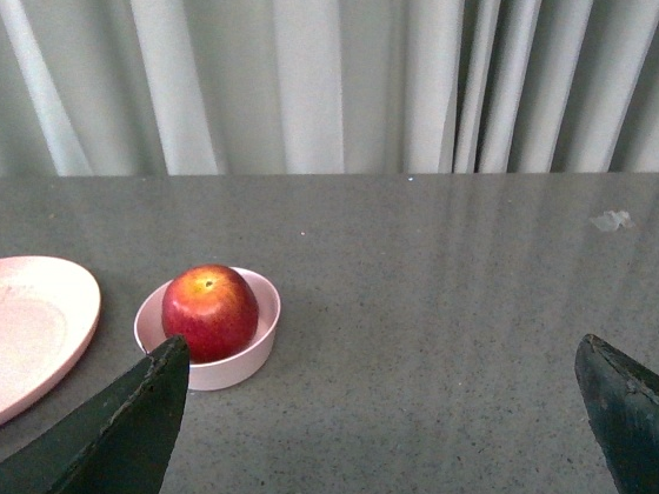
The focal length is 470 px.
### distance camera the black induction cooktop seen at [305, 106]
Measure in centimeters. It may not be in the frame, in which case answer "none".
none

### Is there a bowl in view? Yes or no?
yes

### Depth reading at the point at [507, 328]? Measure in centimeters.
roughly 42.7 centimetres

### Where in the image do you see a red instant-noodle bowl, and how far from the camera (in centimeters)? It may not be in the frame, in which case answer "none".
none

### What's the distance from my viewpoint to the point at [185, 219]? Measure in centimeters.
roughly 60.8 centimetres

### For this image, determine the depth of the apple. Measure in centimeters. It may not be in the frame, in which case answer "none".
roughly 35.9 centimetres

